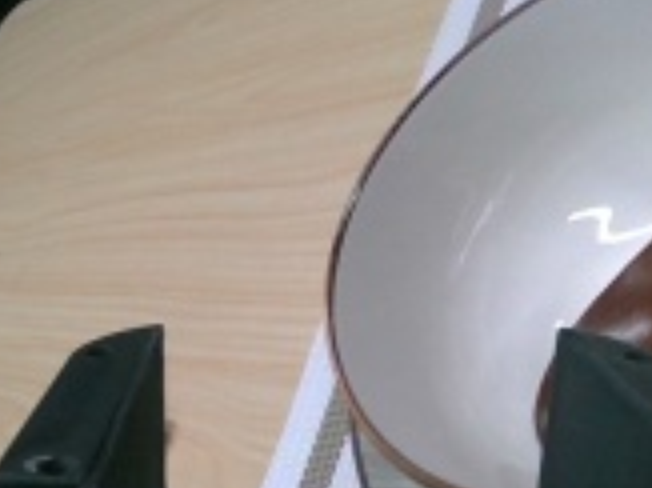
Input: Say the depth of the surface at (458, 266). (Unit: centimetres)
Output: approx. 19.0 centimetres
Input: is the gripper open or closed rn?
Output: open
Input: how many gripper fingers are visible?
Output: two
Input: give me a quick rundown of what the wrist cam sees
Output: A shiny white bowl with a brown rim sits on a striped white and grey-brown mat or cloth, on a light wood-grain table. Something glossy and brown is in the bowl, partly hidden by the right gripper finger. Two dark gripper fingers show at the bottom of the frame.
